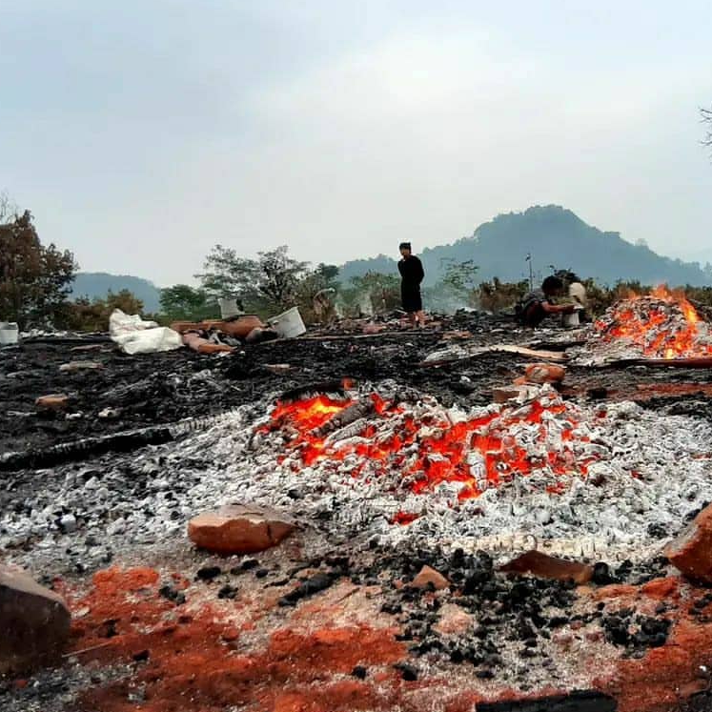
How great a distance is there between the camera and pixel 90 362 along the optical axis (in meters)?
9.38

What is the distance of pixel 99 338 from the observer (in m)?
11.8

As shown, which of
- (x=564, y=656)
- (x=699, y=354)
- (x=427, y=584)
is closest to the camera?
(x=564, y=656)

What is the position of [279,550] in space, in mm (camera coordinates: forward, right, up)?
(3961, -429, -1102)

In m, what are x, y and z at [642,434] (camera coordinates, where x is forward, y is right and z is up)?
(4.85, 2.04, -0.55)

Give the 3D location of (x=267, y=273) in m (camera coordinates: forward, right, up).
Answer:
(20.17, -2.57, 2.42)

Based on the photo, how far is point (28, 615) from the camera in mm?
2956

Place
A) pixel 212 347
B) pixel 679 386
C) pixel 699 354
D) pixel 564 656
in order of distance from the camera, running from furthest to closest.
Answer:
pixel 212 347 → pixel 699 354 → pixel 679 386 → pixel 564 656

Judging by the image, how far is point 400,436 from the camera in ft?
15.9

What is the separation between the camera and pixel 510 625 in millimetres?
2964

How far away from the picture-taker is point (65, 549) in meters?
4.27

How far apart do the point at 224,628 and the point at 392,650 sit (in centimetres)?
81

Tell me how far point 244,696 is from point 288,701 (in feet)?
0.59

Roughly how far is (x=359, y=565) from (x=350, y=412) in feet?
5.72

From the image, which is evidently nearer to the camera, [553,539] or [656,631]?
[656,631]

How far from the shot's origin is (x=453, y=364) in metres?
7.90

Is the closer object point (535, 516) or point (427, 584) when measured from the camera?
point (427, 584)

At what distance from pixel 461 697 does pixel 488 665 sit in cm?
22

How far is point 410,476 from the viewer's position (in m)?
4.49

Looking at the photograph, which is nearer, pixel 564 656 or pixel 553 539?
pixel 564 656

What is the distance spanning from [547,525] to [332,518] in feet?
4.28

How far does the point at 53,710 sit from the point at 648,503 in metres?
3.19

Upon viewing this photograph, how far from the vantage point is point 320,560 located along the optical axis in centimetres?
379
